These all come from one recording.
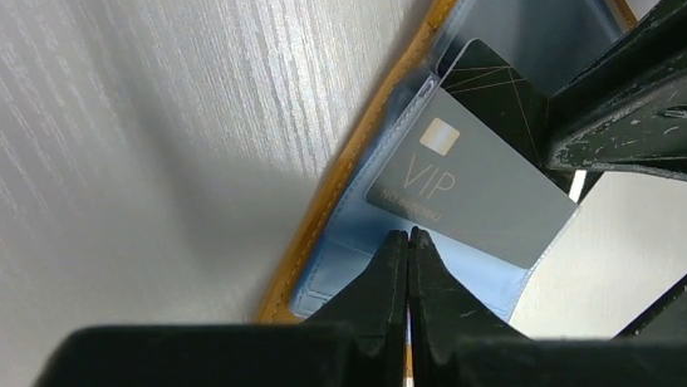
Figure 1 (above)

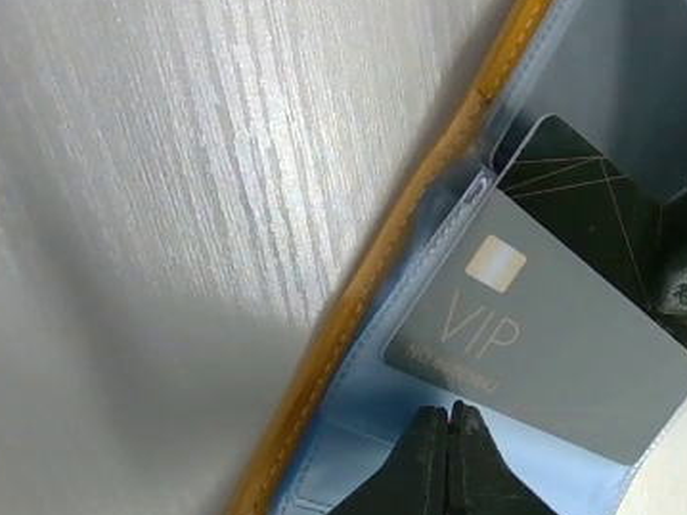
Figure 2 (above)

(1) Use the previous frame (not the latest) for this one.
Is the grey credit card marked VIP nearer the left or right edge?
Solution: right
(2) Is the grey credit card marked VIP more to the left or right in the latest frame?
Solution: right
